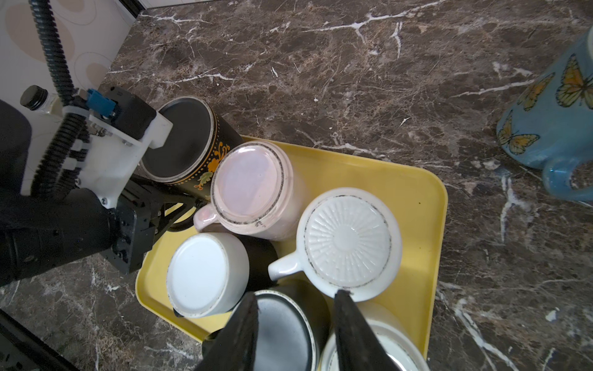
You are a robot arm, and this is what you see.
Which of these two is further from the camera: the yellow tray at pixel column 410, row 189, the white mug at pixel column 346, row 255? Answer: The yellow tray
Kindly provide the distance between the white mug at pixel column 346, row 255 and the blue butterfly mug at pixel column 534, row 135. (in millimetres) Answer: 219 mm
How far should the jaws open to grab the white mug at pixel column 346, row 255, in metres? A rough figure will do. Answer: 0.09 m
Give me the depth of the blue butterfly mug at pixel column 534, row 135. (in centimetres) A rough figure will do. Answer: 20 cm
